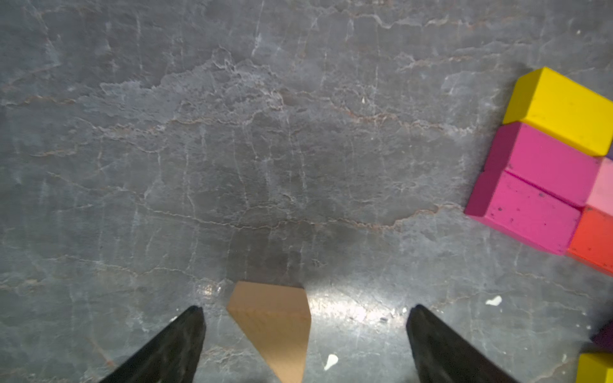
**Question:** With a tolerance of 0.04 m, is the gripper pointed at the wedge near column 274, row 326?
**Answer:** Yes.

